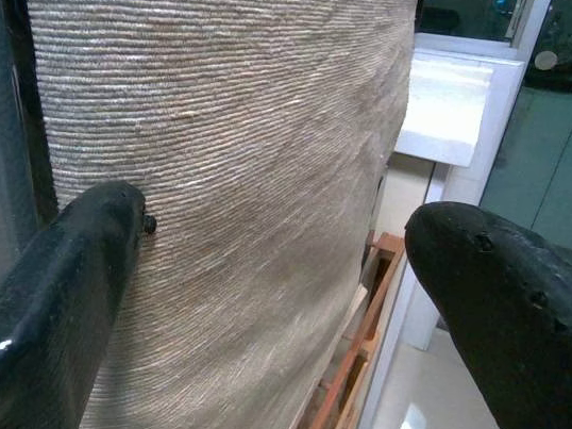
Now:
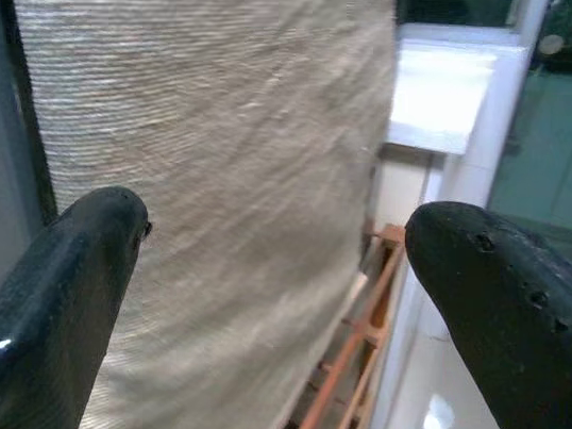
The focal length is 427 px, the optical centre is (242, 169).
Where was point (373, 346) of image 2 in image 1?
[364, 359]
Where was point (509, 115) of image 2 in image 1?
[503, 128]
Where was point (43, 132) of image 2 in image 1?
[47, 119]
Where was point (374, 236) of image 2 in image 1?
[372, 247]
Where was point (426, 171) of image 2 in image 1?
[428, 182]
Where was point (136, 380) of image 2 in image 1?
[141, 423]
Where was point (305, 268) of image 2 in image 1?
[320, 285]
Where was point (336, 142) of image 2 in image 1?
[362, 148]
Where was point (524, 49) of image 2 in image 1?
[521, 64]
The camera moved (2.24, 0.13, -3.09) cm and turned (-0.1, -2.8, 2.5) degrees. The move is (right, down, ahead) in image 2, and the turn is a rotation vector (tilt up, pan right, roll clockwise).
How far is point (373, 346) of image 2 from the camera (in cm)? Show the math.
Match in image 1: (364, 359)
Lens distortion: small
Corrected for the turn = (364, 359) rotated by (0.1, 2.8, -2.5) degrees = (395, 355)
Parallax in x = 395 − 373 = 22 px
Pixels from centre = 395 − 242 = 153 px
Depth = (focal length × move right − pixels from centre × move ahead) ÷ parallax = (427 × 2.24 − 153 × (-3.09)) ÷ 22 = (956.48 − (-472.77)) ÷ 22 = 1429.25 ÷ 22 = 65.0 cm
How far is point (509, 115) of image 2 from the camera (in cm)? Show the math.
Match in image 1: (503, 128)
Lens distortion: small
Corrected for the turn = (503, 128) rotated by (0.1, 2.8, -2.5) degrees = (530, 114)
Parallax in x = 530 − 509 = 21 px
Pixels from centre = 530 − 242 = 288 px
Depth = (focal length × move right − pixels from centre × move ahead) ÷ parallax = (427 × 2.24 − 288 × (-3.09)) ÷ 21 = (956.48 − (-889.92)) ÷ 21 = 1846.4 ÷ 21 = 87.9 cm
